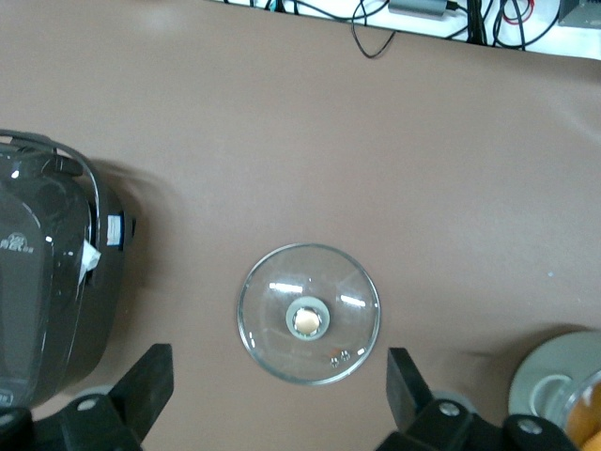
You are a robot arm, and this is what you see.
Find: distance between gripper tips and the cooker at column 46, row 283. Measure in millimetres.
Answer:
434 mm
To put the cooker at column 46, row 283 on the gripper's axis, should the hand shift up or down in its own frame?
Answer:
down
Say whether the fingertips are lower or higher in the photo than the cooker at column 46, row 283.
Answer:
lower
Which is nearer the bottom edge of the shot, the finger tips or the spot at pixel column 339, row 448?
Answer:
the spot at pixel column 339, row 448
